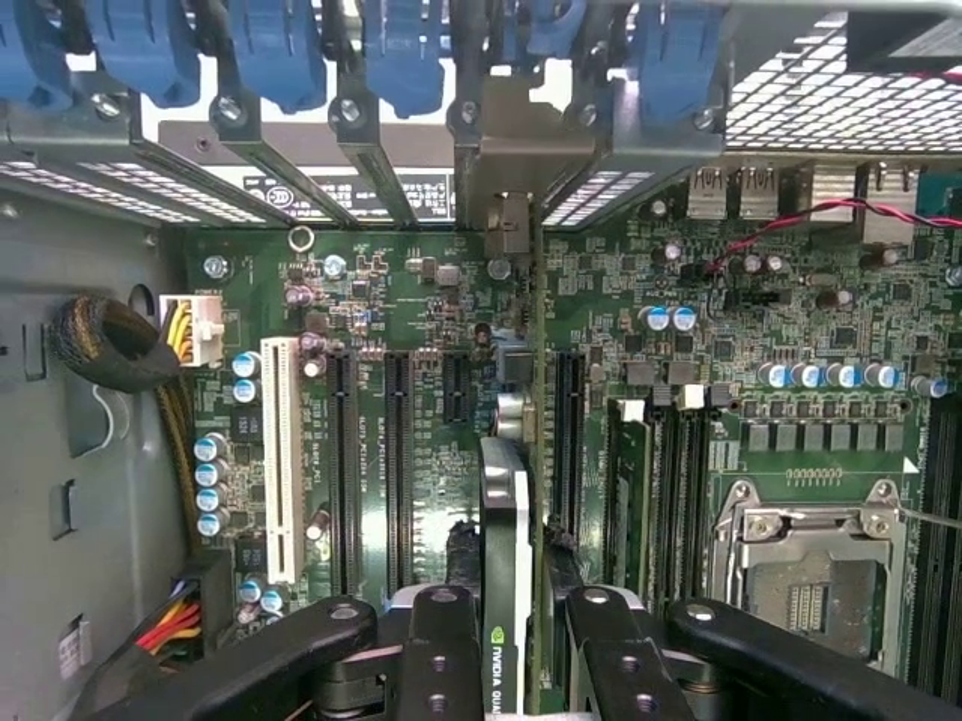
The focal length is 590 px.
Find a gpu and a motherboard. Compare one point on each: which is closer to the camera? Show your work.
Gpu: at (507, 543), depth ≈ 12.7 cm
Motherboard: at (423, 316), depth ≈ 21.3 cm
Depths: 12.7 < 21.3
Closer to the camera: gpu
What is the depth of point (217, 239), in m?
0.207
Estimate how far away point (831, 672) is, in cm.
8.2
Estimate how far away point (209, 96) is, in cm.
9.9
